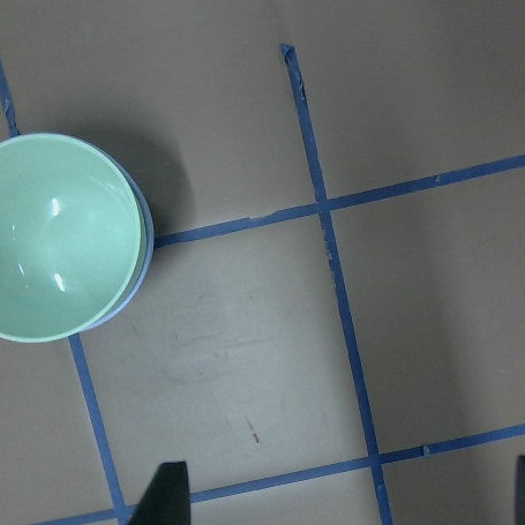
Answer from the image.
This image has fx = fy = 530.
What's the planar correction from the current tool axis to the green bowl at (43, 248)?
left 23.4 cm / up 5.2 cm
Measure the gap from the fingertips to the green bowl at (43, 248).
38.0 cm
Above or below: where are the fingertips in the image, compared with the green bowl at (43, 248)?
below
